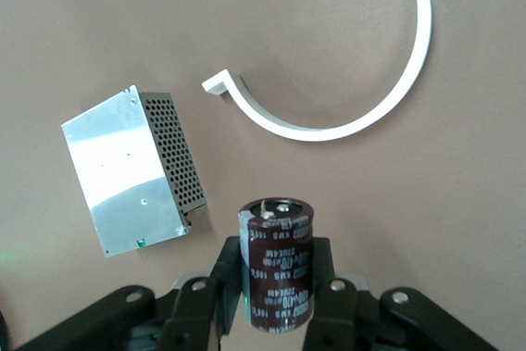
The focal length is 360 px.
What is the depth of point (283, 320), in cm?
13.7
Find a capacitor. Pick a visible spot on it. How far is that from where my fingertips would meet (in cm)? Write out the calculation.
Where the fingertips would meet: pixel (276, 270), depth: about 16.4 cm
Capacitor: pixel (275, 264), depth: about 13.4 cm
Ahead = object depth - fingertip depth = 13.4 - 16.4 = -3.0 cm
Right of the fingertips: about 0.1 cm
Down from the fingertips: about -1.4 cm
Distance = sqrt(ahead^2 + right^2 + down^2) = sqrt((-3.0)^2 + 0.1^2 + (-1.4)^2) = 3.3 cm
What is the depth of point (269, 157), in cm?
29.9
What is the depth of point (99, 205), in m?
0.321
